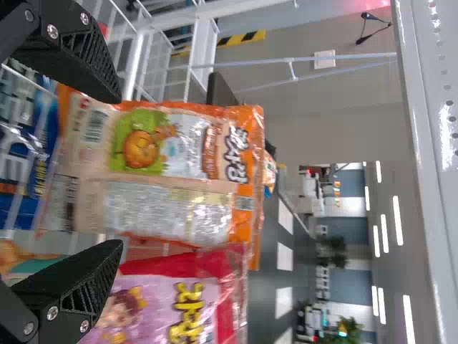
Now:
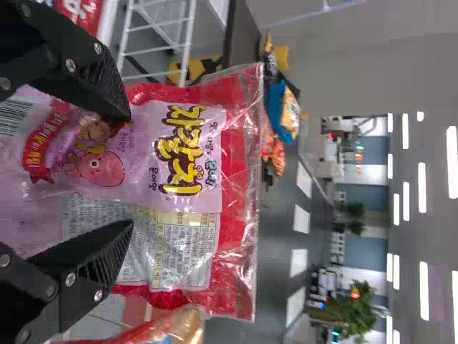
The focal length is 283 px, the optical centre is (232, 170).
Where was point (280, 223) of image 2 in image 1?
[264, 263]
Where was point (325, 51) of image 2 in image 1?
[296, 113]
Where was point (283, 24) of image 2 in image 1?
[258, 88]
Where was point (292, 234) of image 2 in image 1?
[276, 273]
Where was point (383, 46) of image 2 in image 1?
[346, 111]
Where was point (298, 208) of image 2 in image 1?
[281, 246]
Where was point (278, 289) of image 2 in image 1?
[264, 333]
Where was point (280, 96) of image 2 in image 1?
hidden
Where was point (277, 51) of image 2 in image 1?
hidden
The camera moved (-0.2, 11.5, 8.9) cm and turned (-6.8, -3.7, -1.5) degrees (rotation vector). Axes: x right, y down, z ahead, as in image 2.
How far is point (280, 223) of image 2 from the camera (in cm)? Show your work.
Same point in image 1: (264, 263)
Lens distortion: small
With the camera's turn undone = (264, 263) rotated by (6.8, 3.7, 1.5) degrees = (279, 229)
Shift in y = 229 - 223 = 6 px, too small to triangulate
Estimated depth: about 482.9 cm
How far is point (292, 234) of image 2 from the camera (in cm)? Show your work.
Same point in image 1: (276, 273)
Lens distortion: small
With the camera's turn undone = (276, 273) rotated by (6.8, 3.7, 1.5) degrees = (291, 239)
Shift in y = 239 - 234 = 5 px, too small to triangulate
Estimated depth: about 557.1 cm
